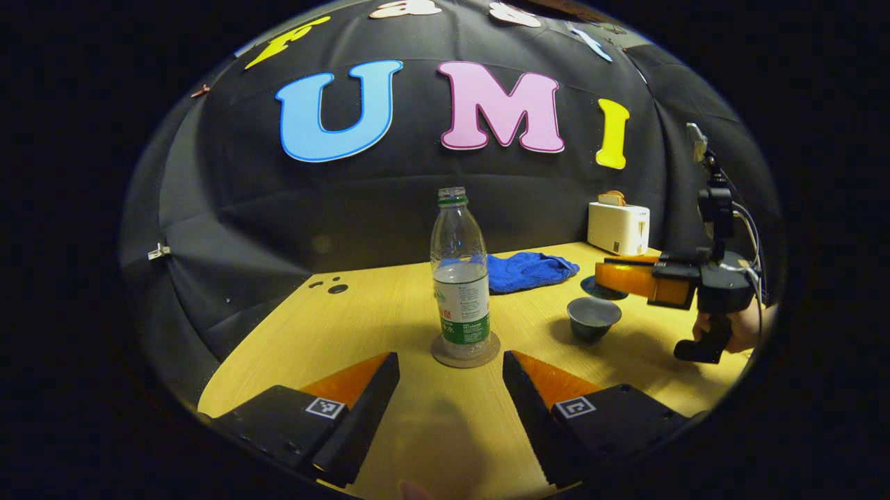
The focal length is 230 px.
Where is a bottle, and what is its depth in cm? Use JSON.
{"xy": [459, 257], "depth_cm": 20.6}
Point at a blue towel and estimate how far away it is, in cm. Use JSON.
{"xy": [532, 269], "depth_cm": 45.9}
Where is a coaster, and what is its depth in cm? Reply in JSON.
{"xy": [459, 363], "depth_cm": 24.2}
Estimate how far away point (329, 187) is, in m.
0.47
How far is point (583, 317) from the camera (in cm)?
24.8
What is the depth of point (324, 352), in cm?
26.5
